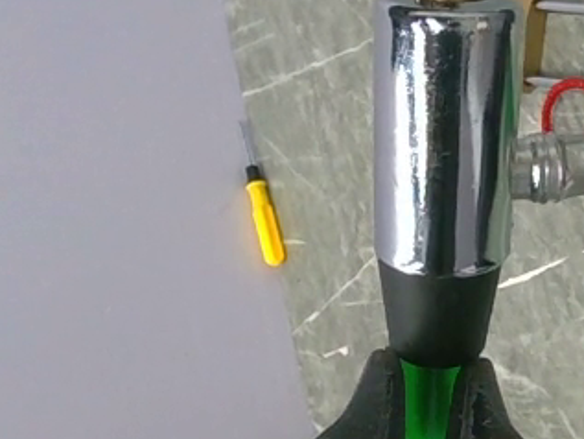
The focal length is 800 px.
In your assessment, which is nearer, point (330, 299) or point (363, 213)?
point (363, 213)

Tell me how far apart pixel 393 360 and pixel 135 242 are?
0.633 metres

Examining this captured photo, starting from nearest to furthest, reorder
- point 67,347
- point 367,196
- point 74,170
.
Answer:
point 367,196 → point 67,347 → point 74,170

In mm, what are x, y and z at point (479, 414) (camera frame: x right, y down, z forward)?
(26, 27, 105)

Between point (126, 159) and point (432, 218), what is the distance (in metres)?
0.675

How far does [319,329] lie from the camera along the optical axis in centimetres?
72.4

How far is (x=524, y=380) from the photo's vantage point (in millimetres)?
481

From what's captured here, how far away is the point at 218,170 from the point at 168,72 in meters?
0.103

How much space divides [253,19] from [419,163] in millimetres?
714

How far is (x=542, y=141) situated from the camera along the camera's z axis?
0.375 ft

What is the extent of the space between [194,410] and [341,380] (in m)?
0.131

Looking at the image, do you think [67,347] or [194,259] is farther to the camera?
[194,259]

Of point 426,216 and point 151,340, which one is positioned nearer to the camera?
point 426,216

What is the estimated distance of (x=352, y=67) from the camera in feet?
2.104

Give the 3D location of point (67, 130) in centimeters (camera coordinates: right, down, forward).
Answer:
(-18.7, -7.5, 75.5)

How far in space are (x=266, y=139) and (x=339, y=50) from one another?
15.9 centimetres

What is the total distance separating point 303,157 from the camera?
2.391 feet

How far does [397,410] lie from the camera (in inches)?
4.26

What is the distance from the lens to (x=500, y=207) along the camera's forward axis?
4.49 inches

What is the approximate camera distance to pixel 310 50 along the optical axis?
70.5cm

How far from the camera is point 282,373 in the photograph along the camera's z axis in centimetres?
76.2

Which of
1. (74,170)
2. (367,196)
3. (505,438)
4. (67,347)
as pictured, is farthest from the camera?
(74,170)

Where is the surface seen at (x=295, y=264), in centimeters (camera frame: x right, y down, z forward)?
(0.6, 4.3, 75.9)
